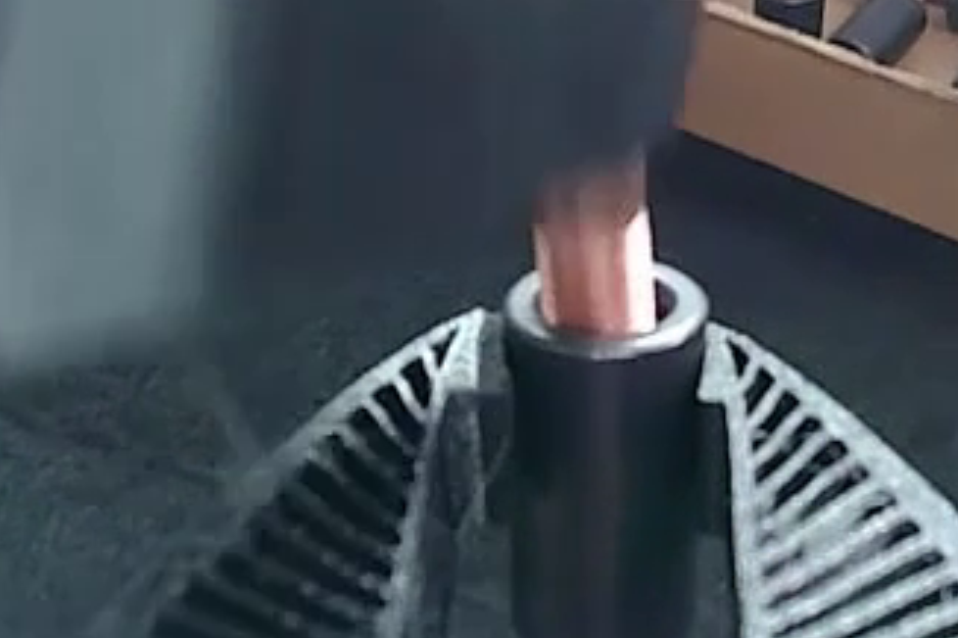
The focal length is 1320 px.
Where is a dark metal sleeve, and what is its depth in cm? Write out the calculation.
Location: (609, 413)
Opposite edges: (512, 467), (697, 467)
Apparent size = 697 - 512 = 185 px
Physical size: about 1.8 cm
Distance = focal length * physical size / apparent size = 1320 * 1.8 / 185 = 12.8 cm
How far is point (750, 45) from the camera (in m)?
0.310
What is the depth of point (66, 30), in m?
0.065
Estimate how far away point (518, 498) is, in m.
0.128
